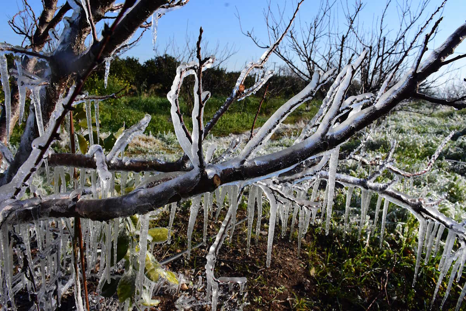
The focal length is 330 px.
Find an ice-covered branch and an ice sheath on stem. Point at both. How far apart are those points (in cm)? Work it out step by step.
Ice-covered branch: at (116, 163), depth ≈ 80.2 cm
Ice sheath on stem: at (331, 186), depth ≈ 76.8 cm
Gap across the image ≈ 50.9 cm
Depth gap = 80.2 - 76.8 = 3.4 cm
Straight-line distance = √(gap across the image² + depth gap²) = √(50.9² + 3.4²) = 51.0 cm
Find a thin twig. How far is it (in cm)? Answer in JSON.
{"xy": [258, 111], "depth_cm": 71.5}
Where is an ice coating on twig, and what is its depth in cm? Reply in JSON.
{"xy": [284, 113], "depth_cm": 62.7}
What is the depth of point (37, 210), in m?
0.649
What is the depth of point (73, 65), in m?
0.706
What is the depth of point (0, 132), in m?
0.960
